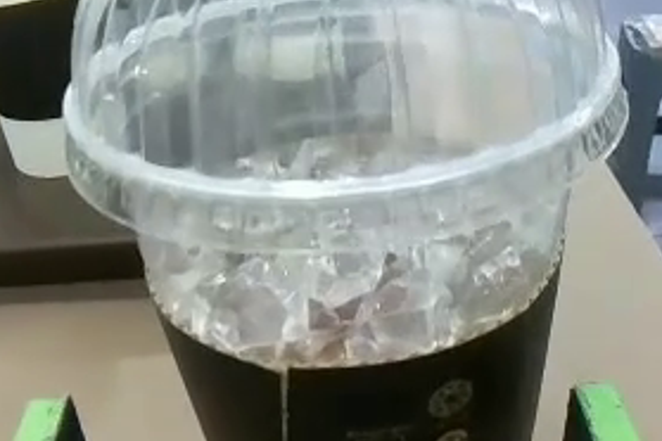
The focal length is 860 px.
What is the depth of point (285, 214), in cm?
11.1
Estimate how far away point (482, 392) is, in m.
0.14
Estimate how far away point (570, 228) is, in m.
0.37
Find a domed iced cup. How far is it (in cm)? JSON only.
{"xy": [345, 98], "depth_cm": 11.4}
